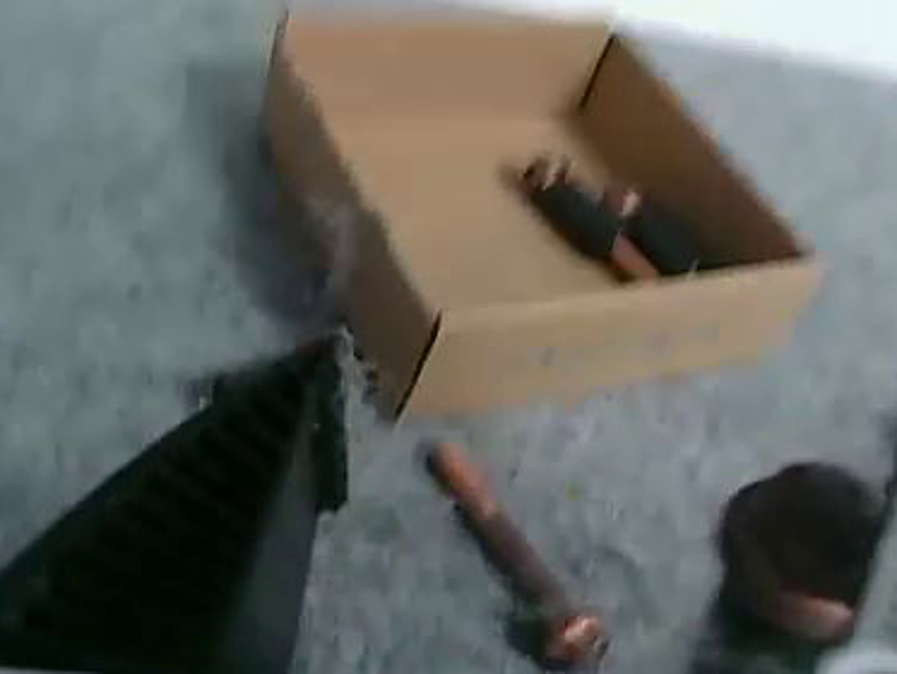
The cardboard box located at (397, 114) — how wide is it in reality, in centimetres?
About 16.9cm.

Range to the cardboard box located at (397, 114), in centimetres?
About 45.1cm.

Range to the copper bolt located at (573, 639), in centimetres?
About 28.2cm.

